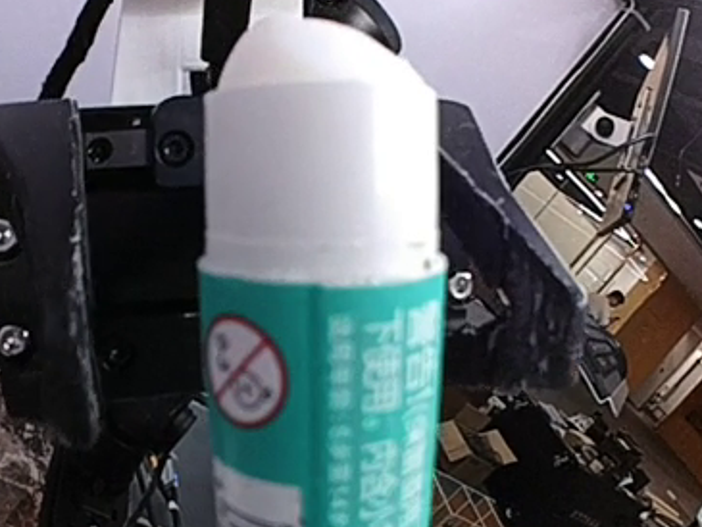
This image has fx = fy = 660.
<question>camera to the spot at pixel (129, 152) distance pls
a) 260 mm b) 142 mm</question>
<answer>b</answer>
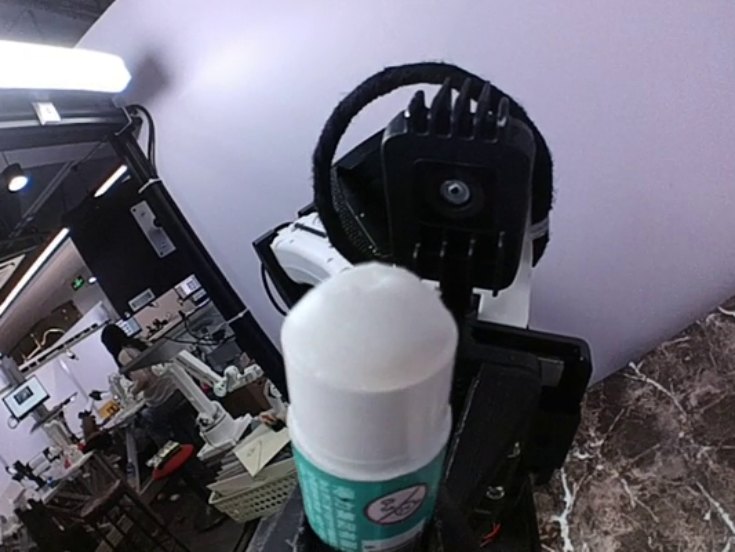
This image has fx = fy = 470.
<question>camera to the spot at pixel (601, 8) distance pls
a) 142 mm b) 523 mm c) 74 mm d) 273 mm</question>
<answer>b</answer>
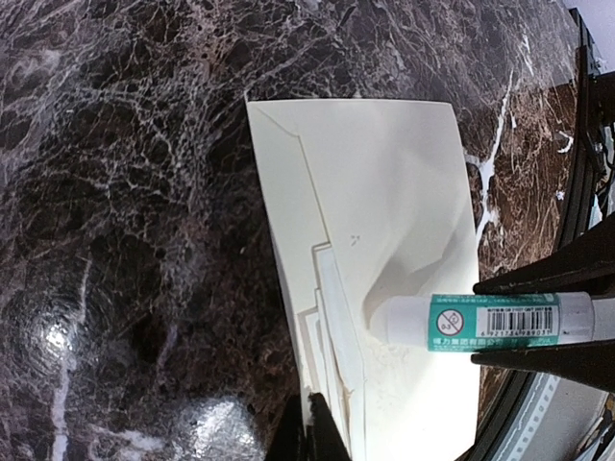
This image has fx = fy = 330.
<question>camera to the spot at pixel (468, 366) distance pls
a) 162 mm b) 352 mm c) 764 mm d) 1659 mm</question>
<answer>a</answer>
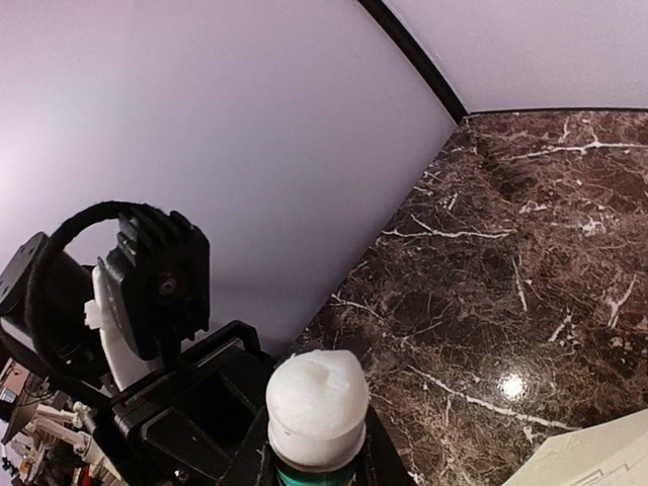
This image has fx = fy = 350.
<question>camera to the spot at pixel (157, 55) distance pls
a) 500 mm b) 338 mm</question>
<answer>a</answer>
